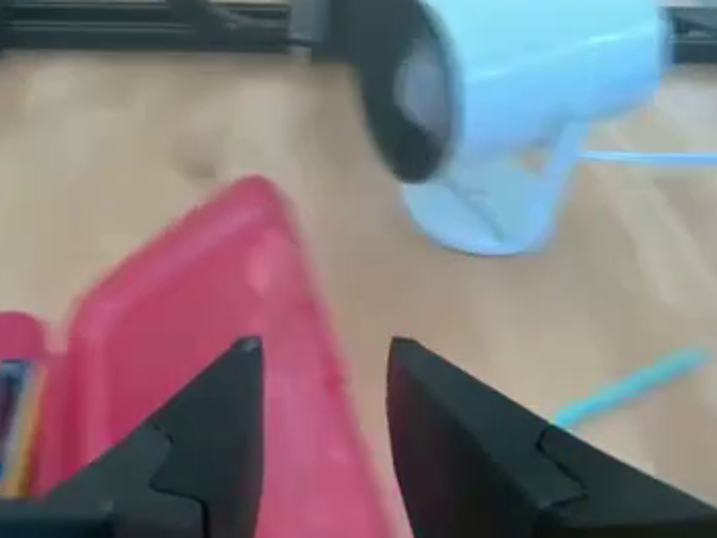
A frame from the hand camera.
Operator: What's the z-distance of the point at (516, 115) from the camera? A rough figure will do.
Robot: 36 cm
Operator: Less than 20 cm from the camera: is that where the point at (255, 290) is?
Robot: No
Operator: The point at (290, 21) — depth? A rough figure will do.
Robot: 63 cm
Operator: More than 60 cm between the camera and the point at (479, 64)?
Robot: No
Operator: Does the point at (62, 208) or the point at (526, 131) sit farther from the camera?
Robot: The point at (62, 208)
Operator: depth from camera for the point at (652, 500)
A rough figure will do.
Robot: 7 cm
